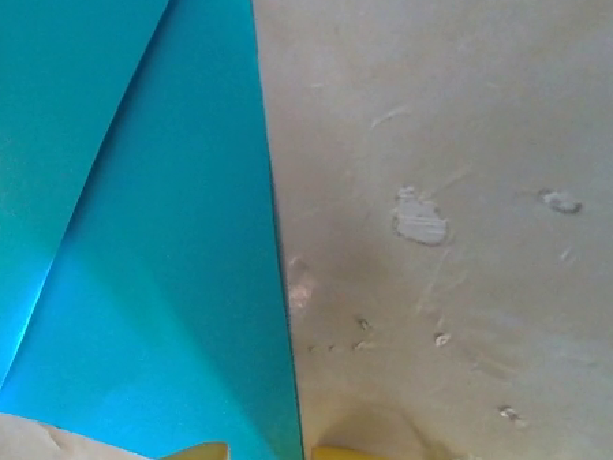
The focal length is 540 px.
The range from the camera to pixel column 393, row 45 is 6.6 centimetres.
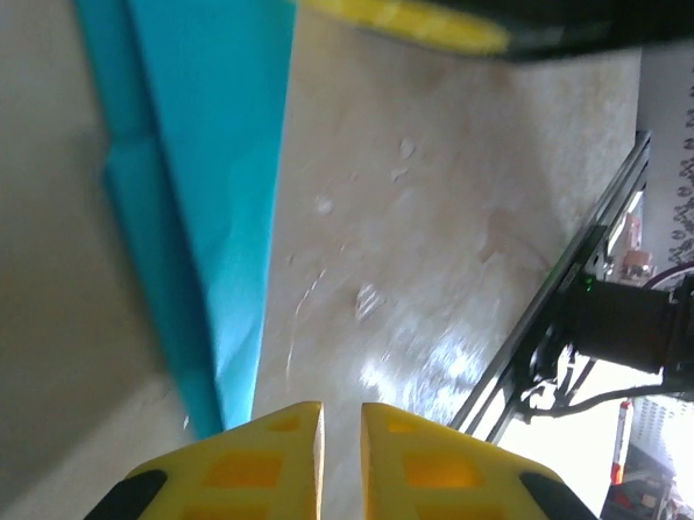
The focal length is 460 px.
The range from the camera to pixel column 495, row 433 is 29.5 centimetres.
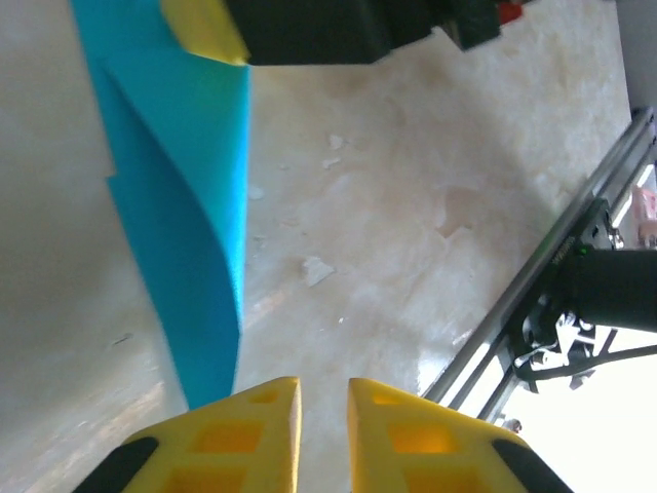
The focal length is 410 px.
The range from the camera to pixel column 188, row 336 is 13.8 centimetres.
